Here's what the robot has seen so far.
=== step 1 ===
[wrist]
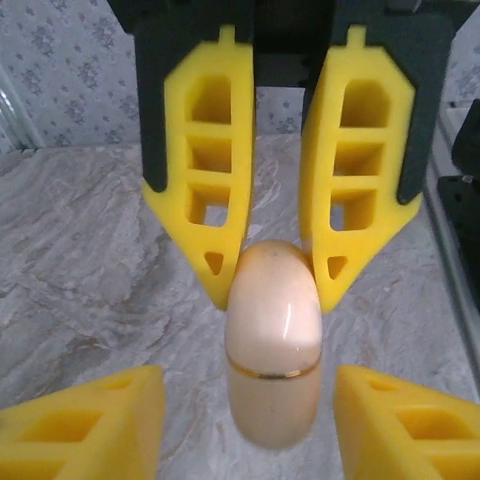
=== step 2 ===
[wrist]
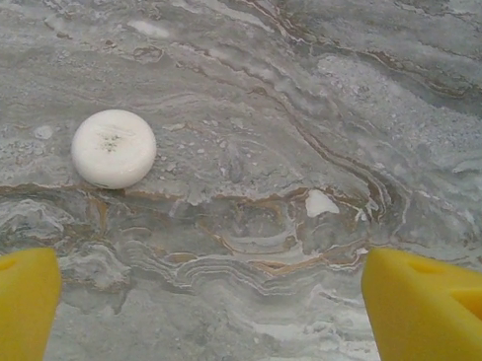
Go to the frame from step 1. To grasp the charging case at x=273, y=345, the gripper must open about 2.1 cm.
